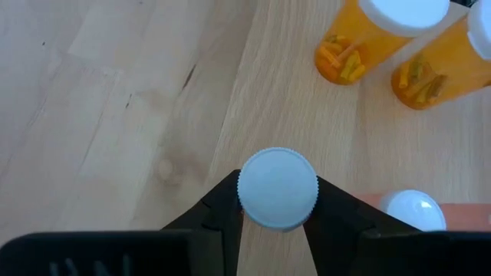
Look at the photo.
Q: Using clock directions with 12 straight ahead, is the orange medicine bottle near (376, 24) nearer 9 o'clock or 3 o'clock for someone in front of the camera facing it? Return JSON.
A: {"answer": "9 o'clock"}
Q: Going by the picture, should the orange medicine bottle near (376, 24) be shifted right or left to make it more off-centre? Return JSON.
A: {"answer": "right"}
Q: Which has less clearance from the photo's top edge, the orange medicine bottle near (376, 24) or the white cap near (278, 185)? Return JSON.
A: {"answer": "the orange medicine bottle"}
